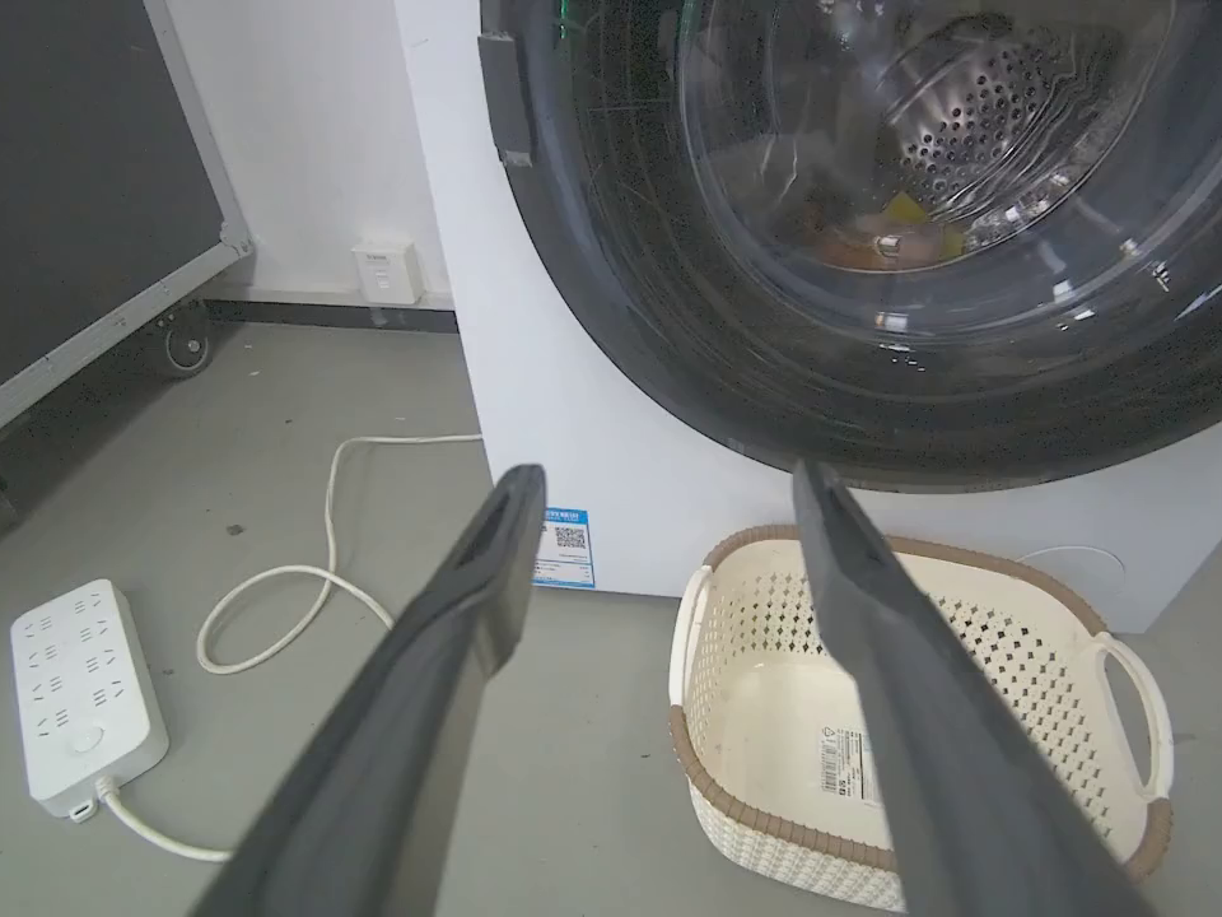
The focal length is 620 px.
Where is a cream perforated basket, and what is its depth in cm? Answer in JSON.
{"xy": [768, 730], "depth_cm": 53.4}
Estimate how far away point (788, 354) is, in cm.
39.9
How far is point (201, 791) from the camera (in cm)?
49.6
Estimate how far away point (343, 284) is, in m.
1.07
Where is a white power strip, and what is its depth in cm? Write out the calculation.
Pixel: (89, 715)
Edges: (20, 721), (151, 682)
Apparent size = √((151 − 20)² + (721 − 682)²) = 137 px
Actual size ≈ 11.0 cm
Depth = focal length × actual size / apparent size = 620 × 11.0 / 137 = 49.8 cm
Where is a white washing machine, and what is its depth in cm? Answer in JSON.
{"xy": [978, 250], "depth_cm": 40.0}
